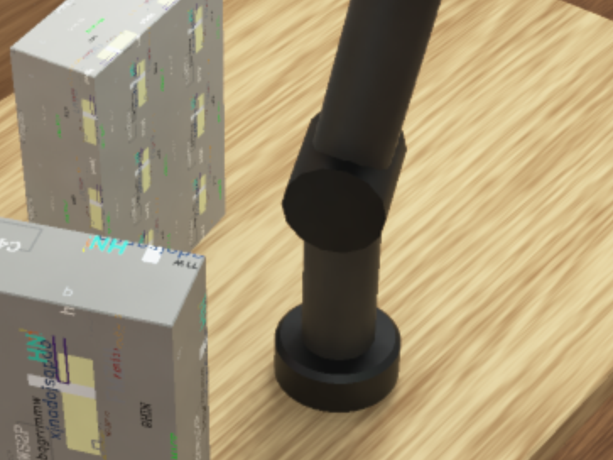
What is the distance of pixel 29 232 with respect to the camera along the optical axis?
0.871 m

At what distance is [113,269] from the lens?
2.794ft

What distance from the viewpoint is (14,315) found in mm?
845

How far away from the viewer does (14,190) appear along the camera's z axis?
52.78 inches

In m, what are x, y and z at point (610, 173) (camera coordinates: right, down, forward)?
(0.229, -0.042, 1.369)

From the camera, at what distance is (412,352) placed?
1215mm

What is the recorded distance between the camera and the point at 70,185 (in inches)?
45.22

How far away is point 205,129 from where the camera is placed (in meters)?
1.243

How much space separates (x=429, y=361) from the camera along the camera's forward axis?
3.967 feet

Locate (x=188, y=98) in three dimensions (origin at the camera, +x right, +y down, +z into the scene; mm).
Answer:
(-80, -88, 1204)

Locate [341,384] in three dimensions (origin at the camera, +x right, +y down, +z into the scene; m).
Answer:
(0.023, 0.100, 1.148)

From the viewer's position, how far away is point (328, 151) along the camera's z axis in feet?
3.460
